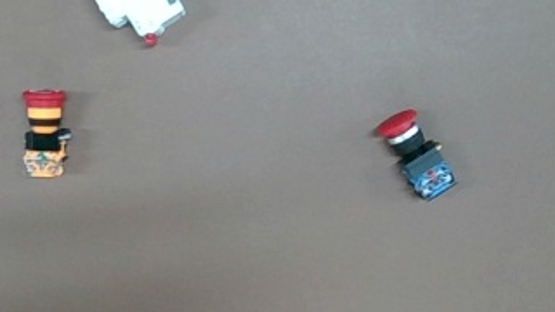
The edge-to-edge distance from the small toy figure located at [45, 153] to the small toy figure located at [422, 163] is 27.5 cm.
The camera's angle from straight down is 6°.
